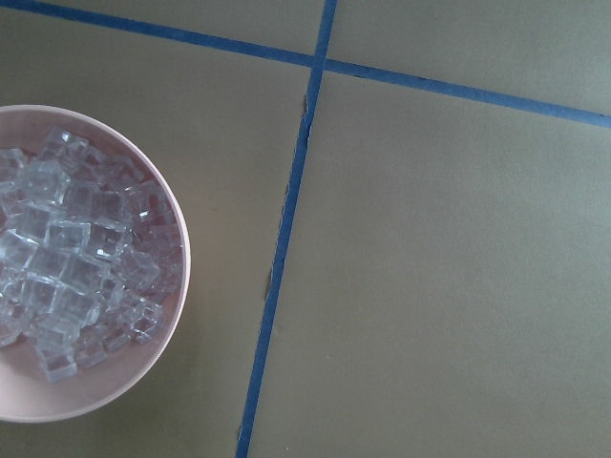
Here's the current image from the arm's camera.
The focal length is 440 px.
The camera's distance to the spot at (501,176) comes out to 38.1 centimetres.
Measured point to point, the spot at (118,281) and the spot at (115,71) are 18.1 centimetres apart.
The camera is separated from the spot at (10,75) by 37.2 centimetres.
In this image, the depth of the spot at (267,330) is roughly 37.8 centimetres.
